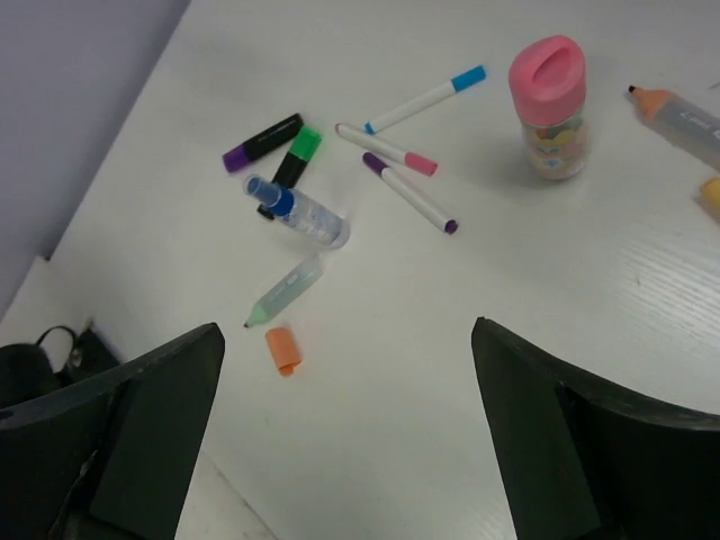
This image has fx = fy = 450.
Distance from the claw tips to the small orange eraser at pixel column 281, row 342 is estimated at 29.0 cm.
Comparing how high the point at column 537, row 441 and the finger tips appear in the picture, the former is lower.
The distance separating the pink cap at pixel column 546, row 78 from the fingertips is 19.6 cm.
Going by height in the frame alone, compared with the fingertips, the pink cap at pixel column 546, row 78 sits higher.
